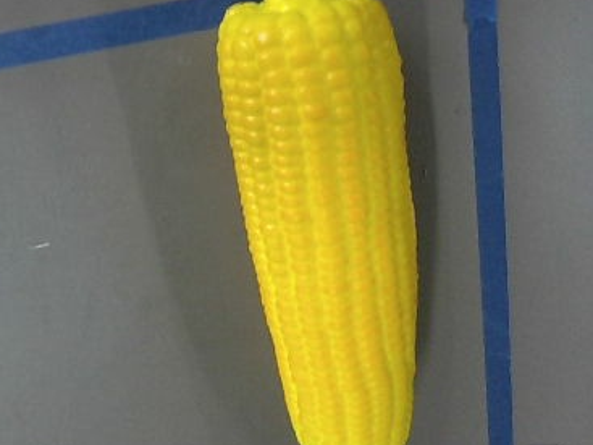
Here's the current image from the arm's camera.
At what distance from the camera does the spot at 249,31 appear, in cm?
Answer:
It's 19.0 centimetres away.
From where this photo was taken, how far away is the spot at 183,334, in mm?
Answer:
254 millimetres, roughly.
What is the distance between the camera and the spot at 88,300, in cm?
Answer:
Around 24.3 centimetres.
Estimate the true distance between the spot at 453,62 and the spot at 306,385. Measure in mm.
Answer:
110 millimetres or so.
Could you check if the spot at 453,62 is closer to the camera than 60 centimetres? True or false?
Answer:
true
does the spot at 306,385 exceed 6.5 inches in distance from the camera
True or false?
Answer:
true
